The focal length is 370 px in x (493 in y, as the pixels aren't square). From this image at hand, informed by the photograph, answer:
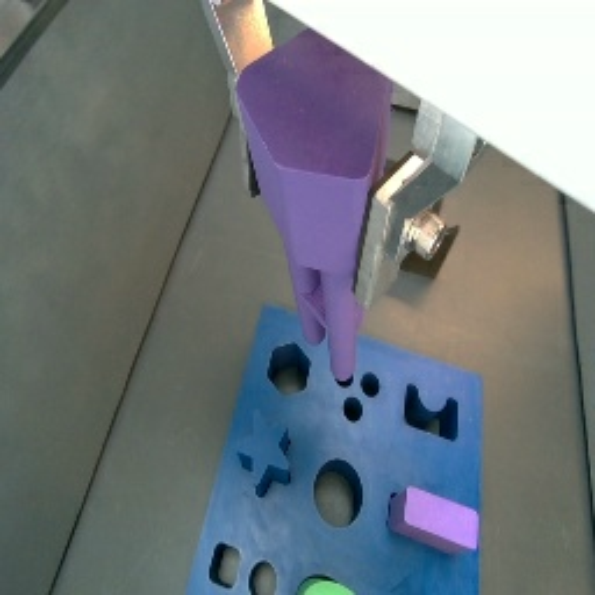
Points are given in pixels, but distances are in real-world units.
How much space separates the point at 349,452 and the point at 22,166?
37.4cm

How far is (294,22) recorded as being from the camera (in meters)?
0.571

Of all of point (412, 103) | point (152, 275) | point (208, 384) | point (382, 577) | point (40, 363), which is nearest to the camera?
point (382, 577)

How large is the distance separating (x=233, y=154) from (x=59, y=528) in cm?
40.3

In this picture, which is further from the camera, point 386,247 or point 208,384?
point 208,384

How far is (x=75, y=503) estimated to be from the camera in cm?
35.1

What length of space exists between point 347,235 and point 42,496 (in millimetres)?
352

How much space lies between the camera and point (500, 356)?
423 millimetres

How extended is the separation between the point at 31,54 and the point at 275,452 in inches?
15.03

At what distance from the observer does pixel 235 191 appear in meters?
0.513

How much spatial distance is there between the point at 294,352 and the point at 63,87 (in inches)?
12.77

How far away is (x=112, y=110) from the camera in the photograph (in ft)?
1.384

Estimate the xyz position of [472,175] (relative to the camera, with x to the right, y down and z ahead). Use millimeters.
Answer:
(267, -136, 528)

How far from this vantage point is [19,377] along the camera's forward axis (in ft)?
1.078

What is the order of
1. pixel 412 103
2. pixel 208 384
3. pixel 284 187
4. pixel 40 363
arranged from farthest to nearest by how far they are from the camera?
pixel 412 103
pixel 208 384
pixel 40 363
pixel 284 187

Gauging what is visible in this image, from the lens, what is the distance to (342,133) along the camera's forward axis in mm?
125

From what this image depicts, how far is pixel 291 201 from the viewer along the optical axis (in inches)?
5.14

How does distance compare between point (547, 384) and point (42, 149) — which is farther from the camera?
point (547, 384)

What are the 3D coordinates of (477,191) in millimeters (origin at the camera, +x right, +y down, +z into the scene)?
(268, -116, 517)

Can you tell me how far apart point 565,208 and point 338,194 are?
1.743ft

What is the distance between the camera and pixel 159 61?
0.473 m

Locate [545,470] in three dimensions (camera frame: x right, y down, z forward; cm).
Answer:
(26.5, 13.4, 37.5)

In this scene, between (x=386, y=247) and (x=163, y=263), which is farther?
(x=163, y=263)
